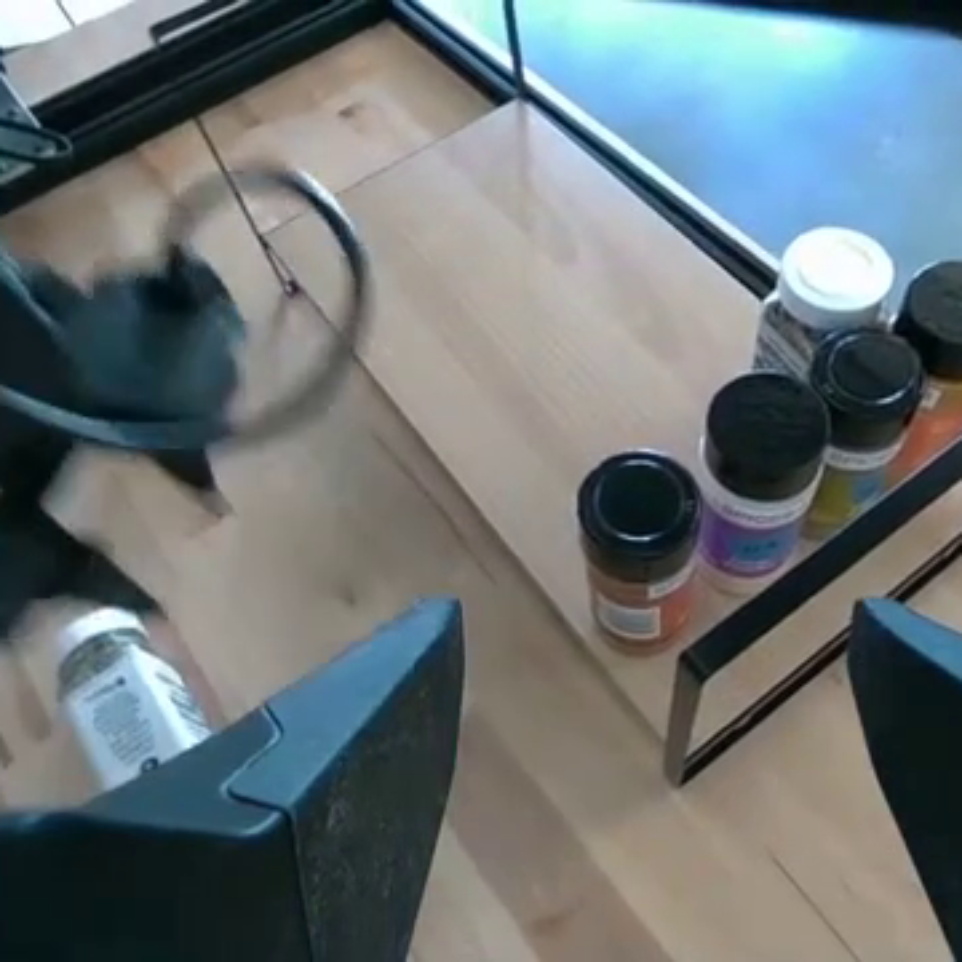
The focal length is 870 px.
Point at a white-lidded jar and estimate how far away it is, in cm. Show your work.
Pixel: (835, 271)
Opposite edges: (776, 289), (876, 325)
Span in pixels = sqrt((876 - 776)^2 + (325 - 289)^2) = 106 px
True span ≈ 4.3 cm
Depth = focal length * true span / span in pixels = 870 * 4.3 / 106 = 35.3 cm
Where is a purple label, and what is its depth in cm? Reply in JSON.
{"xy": [744, 551], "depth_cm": 35.8}
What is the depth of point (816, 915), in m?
0.372
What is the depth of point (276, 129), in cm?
66.1
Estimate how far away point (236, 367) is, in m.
0.321
